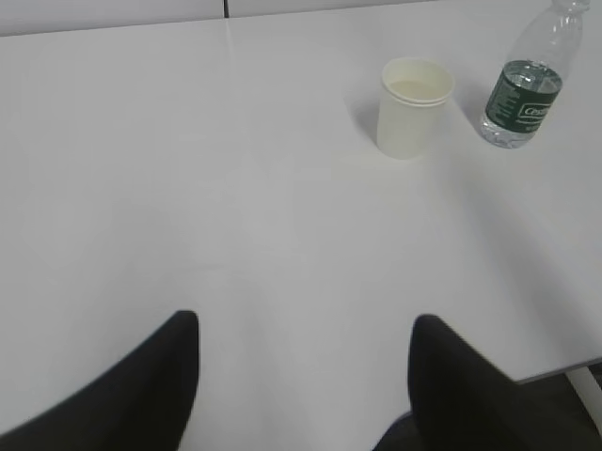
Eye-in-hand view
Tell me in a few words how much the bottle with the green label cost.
Can't tell from the photo.
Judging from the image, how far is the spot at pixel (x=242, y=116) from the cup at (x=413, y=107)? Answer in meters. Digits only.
0.198
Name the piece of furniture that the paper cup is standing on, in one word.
Table
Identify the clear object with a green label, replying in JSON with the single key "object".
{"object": "bottle"}
